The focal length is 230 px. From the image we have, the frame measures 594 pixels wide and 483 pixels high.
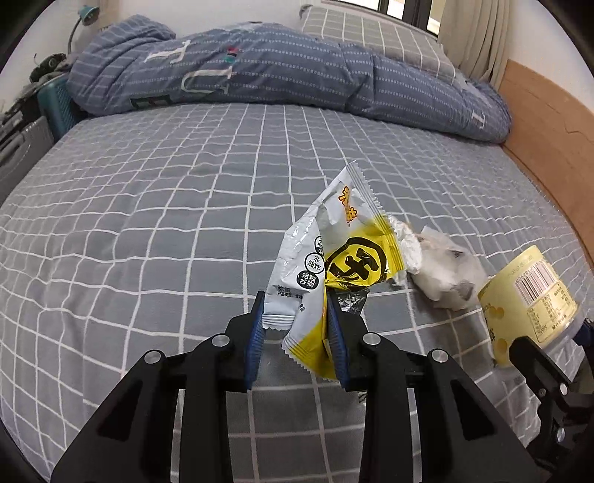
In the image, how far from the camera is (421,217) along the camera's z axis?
0.279m

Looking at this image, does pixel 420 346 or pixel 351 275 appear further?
pixel 420 346

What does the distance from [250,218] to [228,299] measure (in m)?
0.095

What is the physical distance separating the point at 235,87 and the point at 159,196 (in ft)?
1.445

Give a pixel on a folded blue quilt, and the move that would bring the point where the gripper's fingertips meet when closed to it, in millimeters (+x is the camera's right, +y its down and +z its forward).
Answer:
(260, 71), offset (-88, -481, 332)

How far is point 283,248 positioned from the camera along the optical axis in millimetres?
99

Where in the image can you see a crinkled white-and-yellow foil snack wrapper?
(327,268)

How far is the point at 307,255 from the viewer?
99mm

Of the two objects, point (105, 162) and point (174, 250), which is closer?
point (174, 250)

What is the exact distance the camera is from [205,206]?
241mm

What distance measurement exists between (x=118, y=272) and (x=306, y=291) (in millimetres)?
190

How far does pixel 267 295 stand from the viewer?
98mm

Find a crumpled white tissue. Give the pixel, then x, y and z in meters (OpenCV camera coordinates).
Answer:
[446, 275], at (0.128, 0.027, 0.161)

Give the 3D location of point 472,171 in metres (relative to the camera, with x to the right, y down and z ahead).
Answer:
(0.491, -0.199, 0.465)

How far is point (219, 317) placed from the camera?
0.532 ft

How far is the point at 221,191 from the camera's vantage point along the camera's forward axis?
0.264m

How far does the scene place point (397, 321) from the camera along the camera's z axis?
6.97 inches

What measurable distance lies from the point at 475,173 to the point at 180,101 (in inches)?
34.40

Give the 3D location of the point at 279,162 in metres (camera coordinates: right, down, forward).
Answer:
(-0.023, -0.123, 0.331)

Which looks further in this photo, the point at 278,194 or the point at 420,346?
the point at 278,194
